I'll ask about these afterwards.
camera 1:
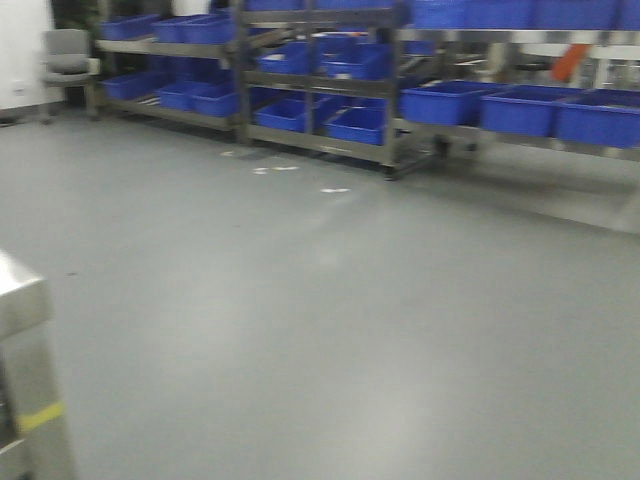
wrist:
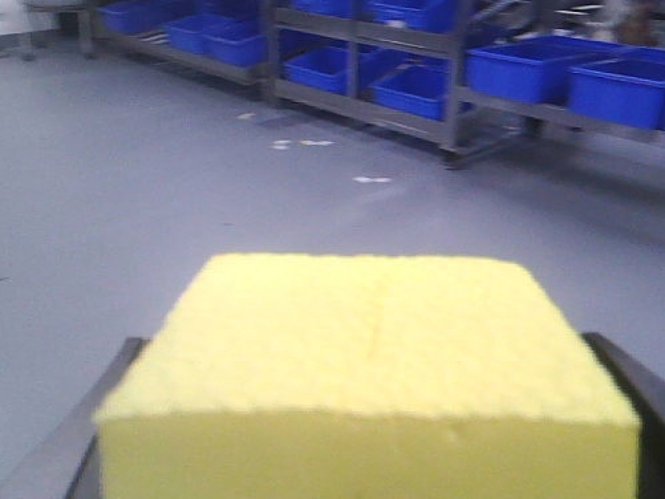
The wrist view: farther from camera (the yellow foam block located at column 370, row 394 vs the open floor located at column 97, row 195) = open floor
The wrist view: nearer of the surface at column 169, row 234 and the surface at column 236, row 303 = surface at column 236, row 303
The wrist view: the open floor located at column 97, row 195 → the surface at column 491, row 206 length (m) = 1.52
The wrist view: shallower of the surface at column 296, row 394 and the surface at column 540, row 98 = surface at column 296, row 394
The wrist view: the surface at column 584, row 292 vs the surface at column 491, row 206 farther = surface at column 491, row 206
